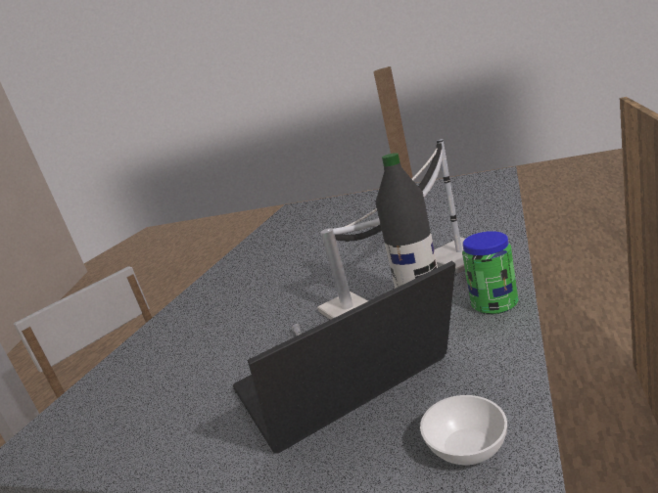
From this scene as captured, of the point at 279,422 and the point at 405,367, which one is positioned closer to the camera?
the point at 279,422

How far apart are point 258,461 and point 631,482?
133.1 centimetres

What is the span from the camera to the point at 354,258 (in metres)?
1.312

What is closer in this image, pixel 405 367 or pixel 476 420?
pixel 476 420

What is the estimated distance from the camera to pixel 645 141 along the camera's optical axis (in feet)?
4.382

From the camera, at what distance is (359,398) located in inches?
28.91

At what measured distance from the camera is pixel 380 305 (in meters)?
0.645

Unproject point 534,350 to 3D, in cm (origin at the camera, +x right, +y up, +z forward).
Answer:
(31.9, -16.2, 76.2)

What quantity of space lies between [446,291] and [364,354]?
0.148m

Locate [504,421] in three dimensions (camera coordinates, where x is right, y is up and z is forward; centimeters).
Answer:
(21.2, -21.1, 59.1)

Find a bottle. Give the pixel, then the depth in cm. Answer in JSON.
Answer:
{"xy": [403, 223], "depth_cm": 87.0}

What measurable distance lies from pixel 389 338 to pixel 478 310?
0.913 ft

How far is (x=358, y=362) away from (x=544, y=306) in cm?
206.6

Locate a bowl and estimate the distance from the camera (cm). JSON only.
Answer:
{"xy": [464, 428], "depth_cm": 64.3}

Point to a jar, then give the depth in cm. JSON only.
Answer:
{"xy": [490, 272], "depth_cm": 85.3}

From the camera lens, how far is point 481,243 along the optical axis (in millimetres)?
865

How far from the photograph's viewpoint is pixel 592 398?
5.947 feet

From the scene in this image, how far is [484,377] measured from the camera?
73.5 cm

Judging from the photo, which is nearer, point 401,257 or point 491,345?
point 491,345

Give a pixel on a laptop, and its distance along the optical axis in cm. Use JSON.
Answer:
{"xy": [349, 359], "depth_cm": 67.0}

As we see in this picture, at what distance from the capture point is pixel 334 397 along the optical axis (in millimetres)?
698
